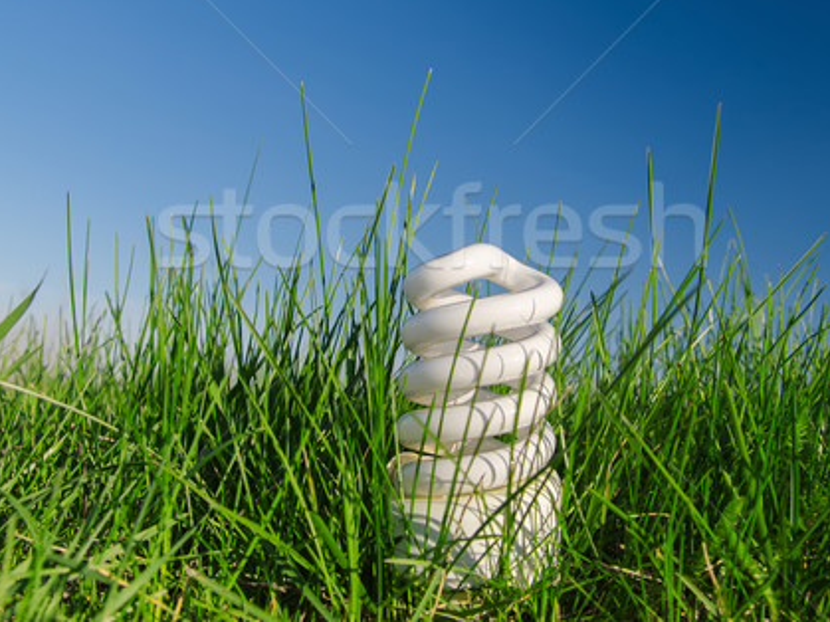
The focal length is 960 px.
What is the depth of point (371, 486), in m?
0.31
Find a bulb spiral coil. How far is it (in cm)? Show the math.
Position in the image: (478, 418)
Edge pixels: (474, 585), (478, 244)
Size in the image = √((478 - 474)² + (585 - 244)²) = 341 px
Physical size ≈ 11.0 cm
Distance = focal length · physical size / size in the image = 960 · 11.0 / 341 = 31.0 cm
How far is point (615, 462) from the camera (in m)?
0.35
